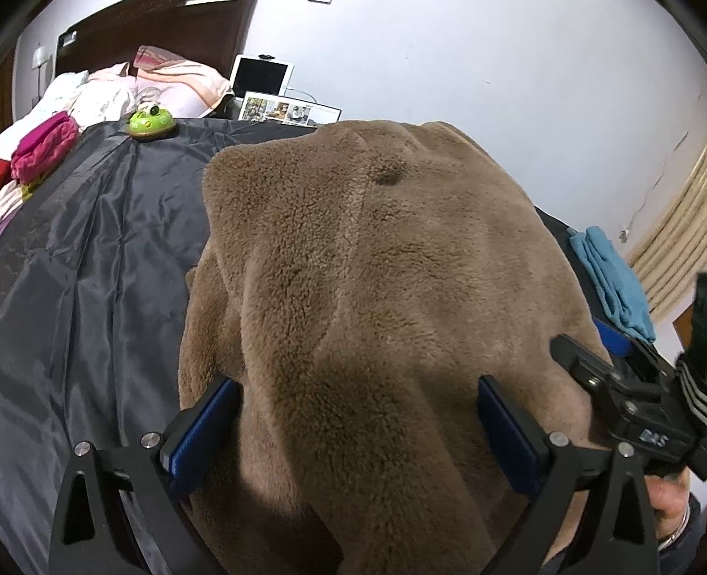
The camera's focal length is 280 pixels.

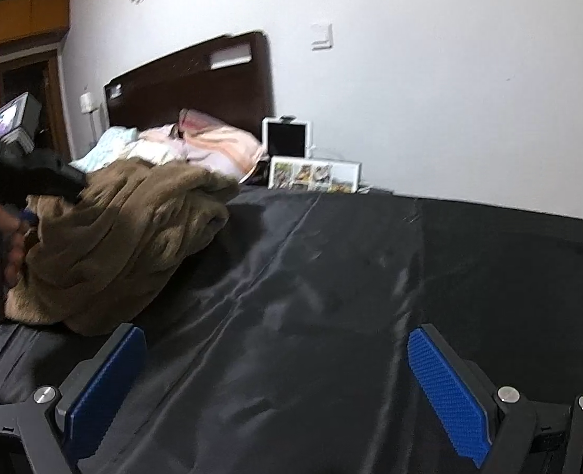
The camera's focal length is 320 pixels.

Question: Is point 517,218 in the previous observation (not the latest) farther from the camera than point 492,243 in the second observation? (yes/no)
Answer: no

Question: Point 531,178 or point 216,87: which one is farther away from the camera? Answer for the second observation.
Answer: point 216,87

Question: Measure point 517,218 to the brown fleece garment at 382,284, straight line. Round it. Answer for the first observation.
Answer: 11 cm

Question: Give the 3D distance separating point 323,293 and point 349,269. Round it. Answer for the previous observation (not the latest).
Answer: 1 cm

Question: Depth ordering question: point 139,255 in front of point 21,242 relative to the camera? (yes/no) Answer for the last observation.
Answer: no

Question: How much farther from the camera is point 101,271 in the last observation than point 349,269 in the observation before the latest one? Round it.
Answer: 16 cm

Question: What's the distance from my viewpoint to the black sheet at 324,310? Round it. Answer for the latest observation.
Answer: 27 cm

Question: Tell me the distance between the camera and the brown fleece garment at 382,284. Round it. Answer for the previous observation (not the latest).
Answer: 9 cm

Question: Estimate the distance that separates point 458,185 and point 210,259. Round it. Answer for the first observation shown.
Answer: 12 cm

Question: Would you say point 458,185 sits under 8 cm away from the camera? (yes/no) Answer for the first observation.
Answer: no

